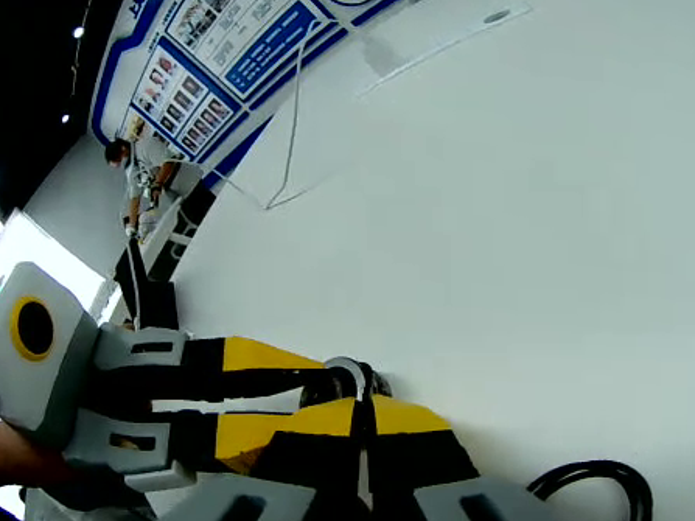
- What's the camera's distance to the spot at pixel (209, 142)?
- 303.3 cm.
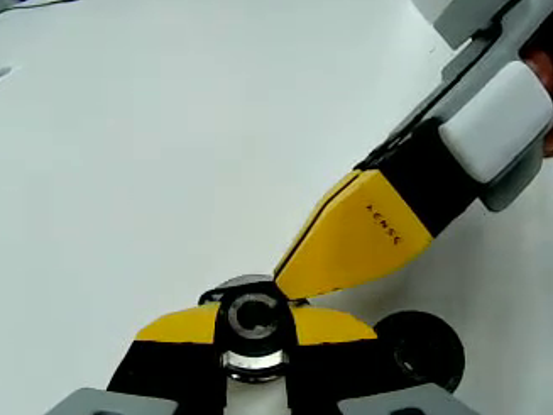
- What's the camera's distance to the held wheel located at (251, 322)?
- 14.0 cm.
